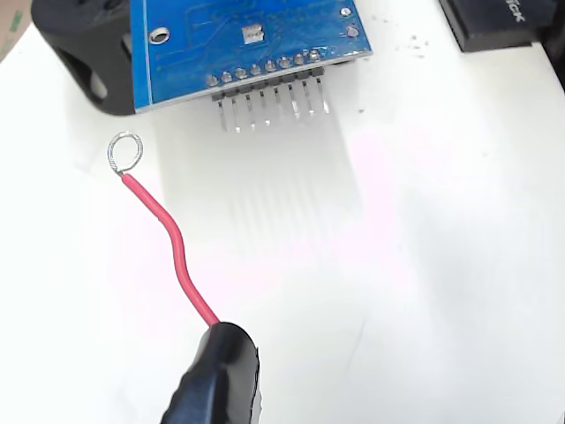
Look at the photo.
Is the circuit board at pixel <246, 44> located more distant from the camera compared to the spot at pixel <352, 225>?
no
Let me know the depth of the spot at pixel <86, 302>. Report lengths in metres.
0.262 m
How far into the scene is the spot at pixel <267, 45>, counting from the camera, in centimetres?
20.6 cm
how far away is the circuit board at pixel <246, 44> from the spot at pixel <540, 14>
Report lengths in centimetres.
16.5 cm
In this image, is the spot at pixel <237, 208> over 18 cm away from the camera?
yes
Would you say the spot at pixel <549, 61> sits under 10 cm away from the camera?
no
